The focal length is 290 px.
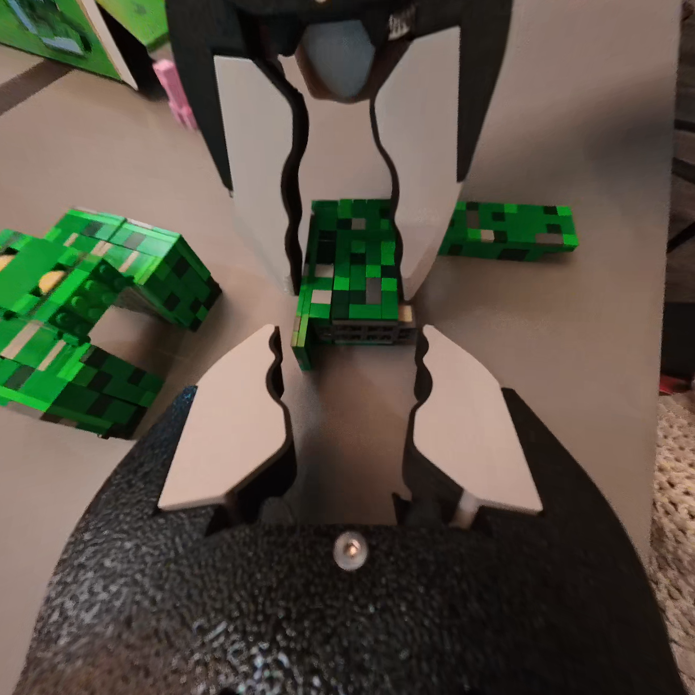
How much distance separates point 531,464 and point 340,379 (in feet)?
0.347

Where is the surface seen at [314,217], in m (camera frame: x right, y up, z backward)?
(-0.019, 0.075, -0.168)

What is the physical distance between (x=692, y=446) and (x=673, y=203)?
5.486 ft

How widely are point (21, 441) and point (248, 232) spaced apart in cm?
16.2

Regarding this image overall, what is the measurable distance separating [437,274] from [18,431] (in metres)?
0.253

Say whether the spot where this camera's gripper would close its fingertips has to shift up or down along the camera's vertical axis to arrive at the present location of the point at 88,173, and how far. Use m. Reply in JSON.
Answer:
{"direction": "up", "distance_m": 0.133}

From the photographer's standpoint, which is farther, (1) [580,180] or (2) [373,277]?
(1) [580,180]

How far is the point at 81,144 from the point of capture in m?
0.256

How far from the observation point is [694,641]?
106mm

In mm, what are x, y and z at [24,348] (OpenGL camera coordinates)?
(-134, 0, -120)

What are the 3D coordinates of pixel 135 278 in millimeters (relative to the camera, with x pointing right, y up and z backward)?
(-98, 32, -134)

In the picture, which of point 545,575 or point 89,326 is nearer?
point 545,575

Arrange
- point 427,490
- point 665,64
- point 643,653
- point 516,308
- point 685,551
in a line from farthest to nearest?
point 665,64
point 516,308
point 685,551
point 427,490
point 643,653

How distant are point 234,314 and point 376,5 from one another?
0.147 metres

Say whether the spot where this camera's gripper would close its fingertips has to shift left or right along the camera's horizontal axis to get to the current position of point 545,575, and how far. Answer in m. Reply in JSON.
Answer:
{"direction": "right", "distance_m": 0.033}

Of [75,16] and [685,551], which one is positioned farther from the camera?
[75,16]

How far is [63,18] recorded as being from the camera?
26.1 cm

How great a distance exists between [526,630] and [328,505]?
0.352 ft

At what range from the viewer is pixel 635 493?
135mm

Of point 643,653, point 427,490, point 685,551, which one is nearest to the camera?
point 643,653

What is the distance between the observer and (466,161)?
102 mm

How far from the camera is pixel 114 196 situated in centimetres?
22.8

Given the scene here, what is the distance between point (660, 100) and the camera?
10.16 inches

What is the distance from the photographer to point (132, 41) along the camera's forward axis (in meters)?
0.268

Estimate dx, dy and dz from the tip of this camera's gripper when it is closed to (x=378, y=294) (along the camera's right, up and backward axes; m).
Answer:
(0.015, 0.017, -0.002)

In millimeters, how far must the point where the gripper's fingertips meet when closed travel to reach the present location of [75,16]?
379

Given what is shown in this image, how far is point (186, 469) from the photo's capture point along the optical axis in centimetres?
6.6
